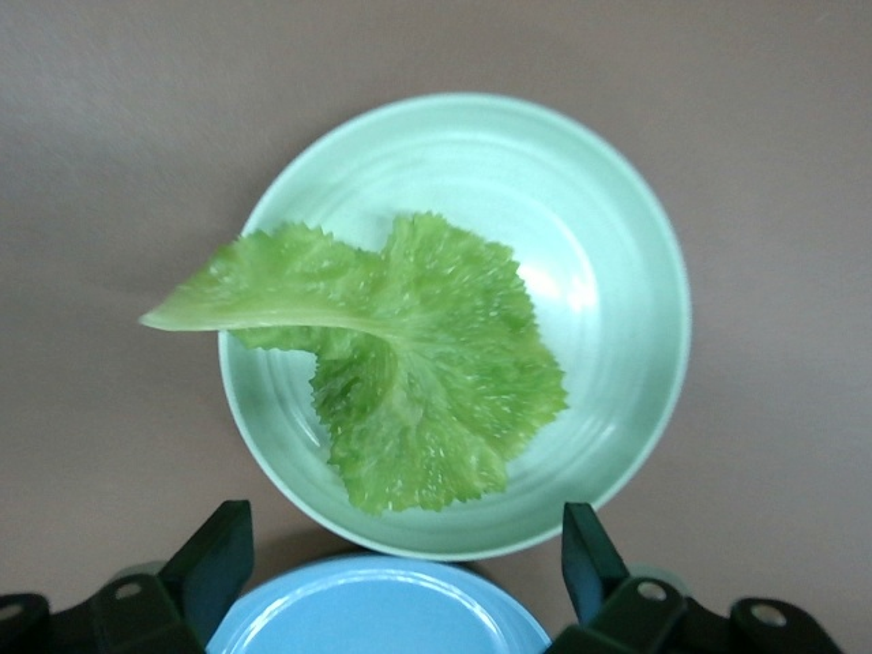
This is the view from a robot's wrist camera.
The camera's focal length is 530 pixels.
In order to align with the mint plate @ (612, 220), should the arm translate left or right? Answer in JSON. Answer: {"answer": "right"}
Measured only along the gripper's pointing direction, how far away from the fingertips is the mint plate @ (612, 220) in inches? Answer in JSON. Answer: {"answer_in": 3}
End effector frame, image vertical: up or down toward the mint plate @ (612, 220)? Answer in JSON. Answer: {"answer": "up"}
